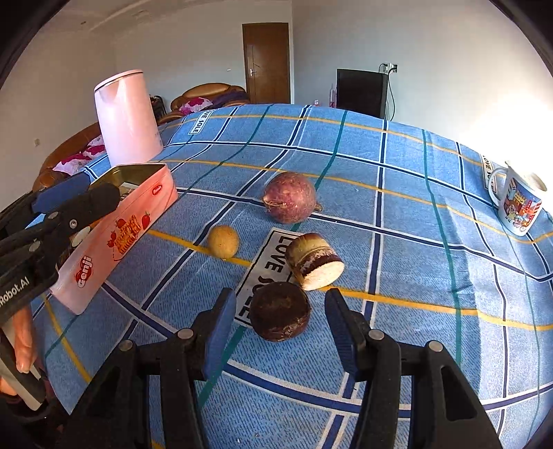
**depth from camera for pixel (x=437, y=155)**
271 mm

**What's the z-distance of pixel (x=286, y=57) from the camera?**
3062 mm

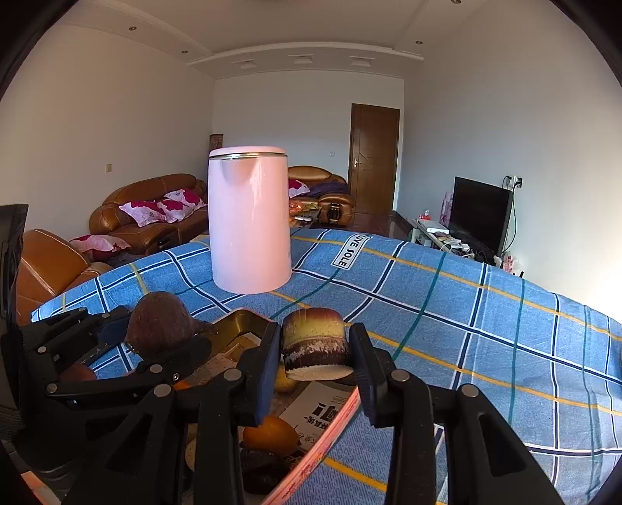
**depth from camera for pixel (x=376, y=183)**
4093 mm

**What's the z-distance of pixel (x=444, y=371) from the camera?**
214 mm

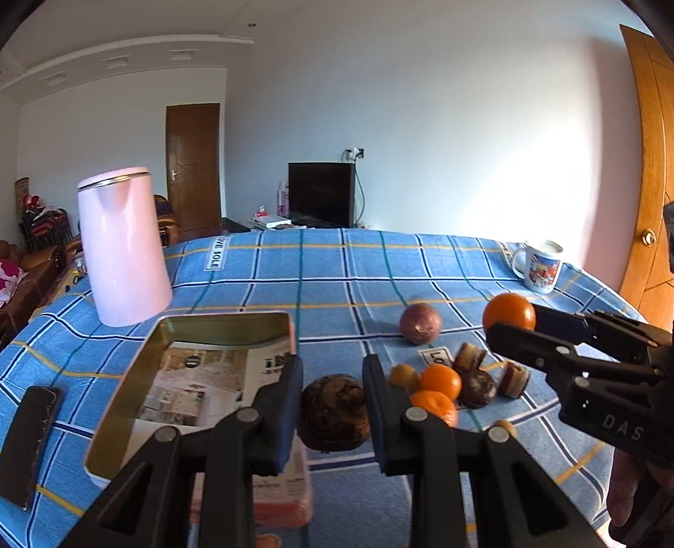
**depth from camera for pixel (x=273, y=95)**
2441 mm

**What's the z-distance of pixel (x=398, y=428) from the camera?**
71 mm

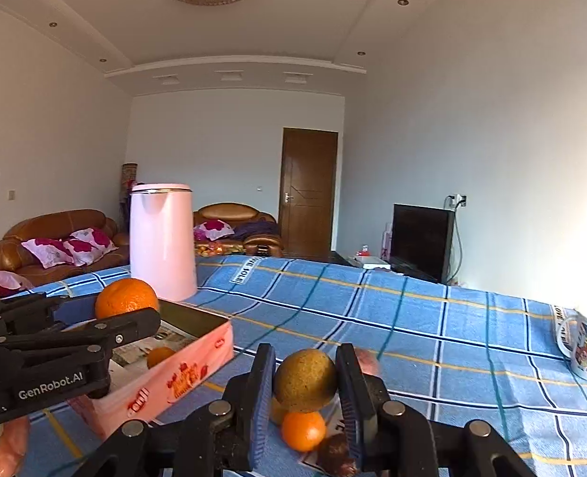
**depth from camera for pixel (x=280, y=32)**
2704 mm

**What's the z-distance of pixel (x=255, y=270) from the camera?**
585 mm

